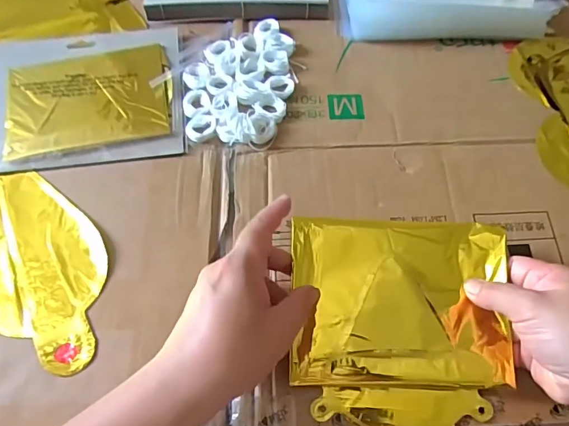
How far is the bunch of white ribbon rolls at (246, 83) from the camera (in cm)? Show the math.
Edge pixels: (261, 20), (261, 148)
True size ≈ 12.4 cm
Apparent size = 148 - 20 = 128 px
Focal length ≈ 450 px
Depth = focal length × true size / apparent size = 450 × 12.4 / 128 = 43.6 cm
